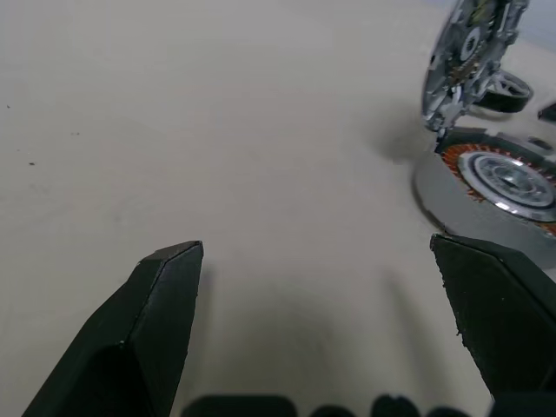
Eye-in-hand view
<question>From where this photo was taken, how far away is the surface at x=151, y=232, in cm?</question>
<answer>around 13 centimetres</answer>
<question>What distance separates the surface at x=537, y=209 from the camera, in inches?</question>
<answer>around 6 inches</answer>
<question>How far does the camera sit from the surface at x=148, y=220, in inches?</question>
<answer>around 5 inches</answer>
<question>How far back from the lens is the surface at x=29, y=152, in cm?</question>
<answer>around 15 centimetres</answer>
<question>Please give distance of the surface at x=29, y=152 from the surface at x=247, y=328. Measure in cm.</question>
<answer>around 12 centimetres</answer>
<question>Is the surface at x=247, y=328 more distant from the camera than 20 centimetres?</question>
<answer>no</answer>
